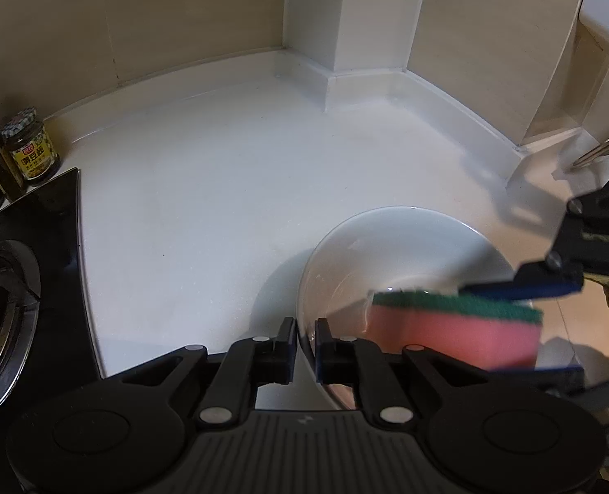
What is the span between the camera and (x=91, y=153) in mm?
342

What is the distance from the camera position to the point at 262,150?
1.148 ft

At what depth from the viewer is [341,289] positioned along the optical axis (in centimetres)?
19.4

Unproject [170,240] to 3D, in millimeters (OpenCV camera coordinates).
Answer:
(-124, -7, 265)

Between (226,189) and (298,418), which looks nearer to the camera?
(298,418)

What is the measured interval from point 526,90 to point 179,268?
0.437 m

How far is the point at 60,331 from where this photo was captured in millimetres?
194

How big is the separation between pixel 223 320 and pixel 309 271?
0.096 metres

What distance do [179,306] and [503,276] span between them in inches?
9.37

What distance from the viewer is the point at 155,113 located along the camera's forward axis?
0.399 metres

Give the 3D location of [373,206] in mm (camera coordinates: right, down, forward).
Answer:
(70, -42, 307)

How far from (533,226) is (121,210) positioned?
19.29 inches

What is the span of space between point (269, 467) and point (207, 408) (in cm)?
2.2

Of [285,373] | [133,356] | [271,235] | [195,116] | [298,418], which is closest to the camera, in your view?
[298,418]

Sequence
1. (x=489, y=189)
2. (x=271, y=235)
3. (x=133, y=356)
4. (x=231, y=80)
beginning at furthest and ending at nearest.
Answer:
1. (x=231, y=80)
2. (x=489, y=189)
3. (x=271, y=235)
4. (x=133, y=356)

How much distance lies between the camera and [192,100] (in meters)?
0.420

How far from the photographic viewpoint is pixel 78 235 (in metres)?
0.261

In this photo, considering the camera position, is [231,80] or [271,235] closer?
[271,235]

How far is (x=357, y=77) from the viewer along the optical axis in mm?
396

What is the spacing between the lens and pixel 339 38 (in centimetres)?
34.1

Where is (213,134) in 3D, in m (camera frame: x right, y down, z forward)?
(-0.117, -0.145, 0.366)

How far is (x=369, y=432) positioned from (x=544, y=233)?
1.310 feet

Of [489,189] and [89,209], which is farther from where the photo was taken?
[489,189]
